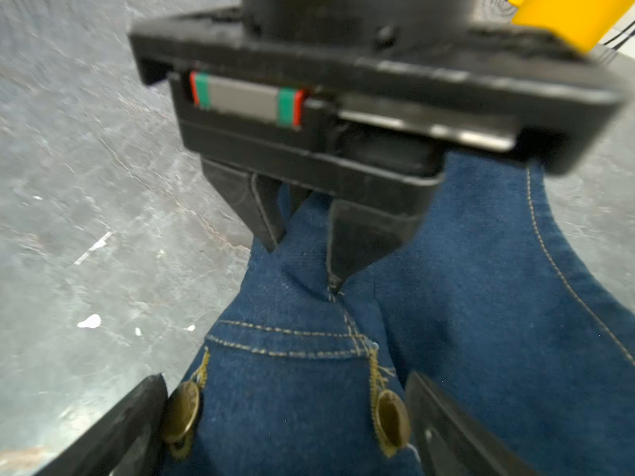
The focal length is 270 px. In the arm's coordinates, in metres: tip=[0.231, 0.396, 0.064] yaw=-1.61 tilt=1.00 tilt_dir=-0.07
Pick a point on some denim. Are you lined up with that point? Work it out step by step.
Denim: pixel (484, 306)
Going straight down, the gripper lands at: (287, 389)
Offset right in the image ≈ 0.118 m
Offset up in the image ≈ 0.044 m
Image right, in the arm's axes = (cos(yaw), sin(yaw)) = (cos(-1.61), sin(-1.61)) = (-0.039, -0.999)
Image up, in the arm's axes = (-sin(yaw), cos(yaw)) = (0.999, -0.039)
Move = offset right × image right + offset up × image up = 0.118 × (-0.039, -0.999) + 0.044 × (0.999, -0.039) = (0.039, -0.120) m
Target = tip + move = (0.231, 0.396) + (0.039, -0.120) = (0.270, 0.276) m
Distance to move = √(0.039² + (-0.120)²) = 0.126 m
Lined up (within 0.02 m)? 0.126 ≥ 0.02, so no
